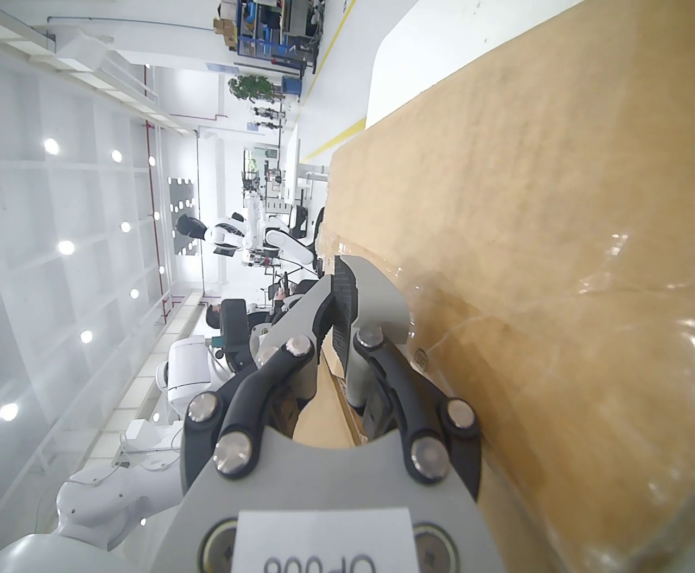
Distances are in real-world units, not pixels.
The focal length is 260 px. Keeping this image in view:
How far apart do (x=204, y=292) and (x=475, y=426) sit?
8.273 meters

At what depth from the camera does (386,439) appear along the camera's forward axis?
6.1cm

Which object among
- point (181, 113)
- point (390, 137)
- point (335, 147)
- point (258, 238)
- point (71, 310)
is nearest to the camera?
point (390, 137)

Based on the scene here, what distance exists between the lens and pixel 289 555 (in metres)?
0.042

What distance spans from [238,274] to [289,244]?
534.7cm

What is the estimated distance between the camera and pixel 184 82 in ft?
18.744

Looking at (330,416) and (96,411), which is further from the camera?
(96,411)

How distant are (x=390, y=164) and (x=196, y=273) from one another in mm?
8144

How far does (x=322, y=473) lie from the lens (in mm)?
54

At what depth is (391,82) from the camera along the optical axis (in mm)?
500

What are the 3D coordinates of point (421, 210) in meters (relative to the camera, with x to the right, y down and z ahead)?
(0.038, -0.030, 0.119)

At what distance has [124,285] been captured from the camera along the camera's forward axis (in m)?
5.642

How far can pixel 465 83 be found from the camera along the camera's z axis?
0.090 meters

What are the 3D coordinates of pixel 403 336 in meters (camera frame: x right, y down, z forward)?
(0.024, 0.022, 0.097)

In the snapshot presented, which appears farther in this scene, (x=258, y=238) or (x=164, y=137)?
(x=164, y=137)

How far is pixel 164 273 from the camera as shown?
22.910 feet

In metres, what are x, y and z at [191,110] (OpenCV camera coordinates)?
(-3.527, -3.984, 6.061)

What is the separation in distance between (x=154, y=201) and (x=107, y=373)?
13.664 ft

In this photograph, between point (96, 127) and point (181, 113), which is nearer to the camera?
point (96, 127)

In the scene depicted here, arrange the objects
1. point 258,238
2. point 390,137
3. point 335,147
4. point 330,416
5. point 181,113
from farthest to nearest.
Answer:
1. point 181,113
2. point 335,147
3. point 258,238
4. point 330,416
5. point 390,137

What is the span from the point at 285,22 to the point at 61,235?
5084mm

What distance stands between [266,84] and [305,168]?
4.587 metres

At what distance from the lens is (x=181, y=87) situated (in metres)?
5.756
